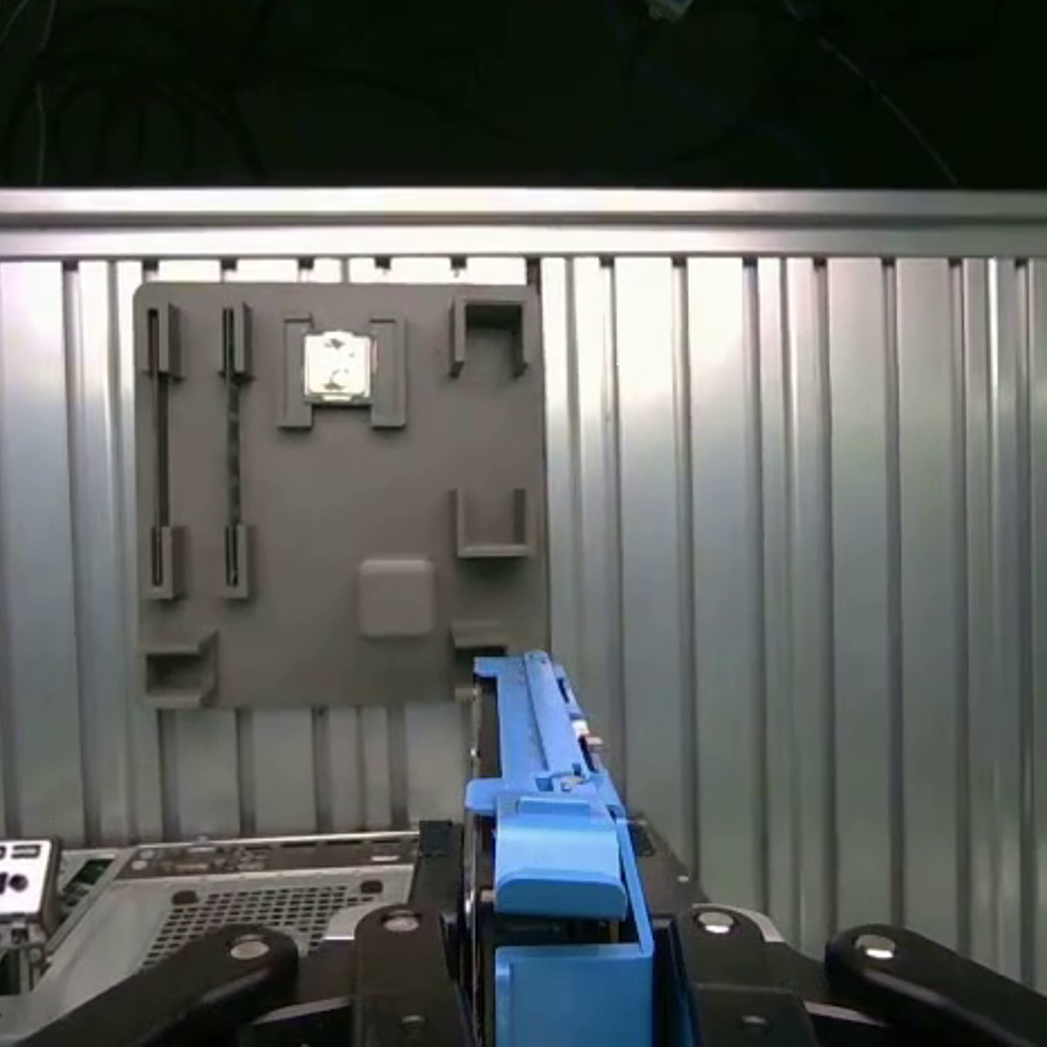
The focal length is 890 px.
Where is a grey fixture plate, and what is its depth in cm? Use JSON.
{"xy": [346, 498], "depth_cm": 45.6}
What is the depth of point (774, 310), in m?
0.486
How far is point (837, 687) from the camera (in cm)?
49.4
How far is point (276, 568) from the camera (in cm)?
45.5
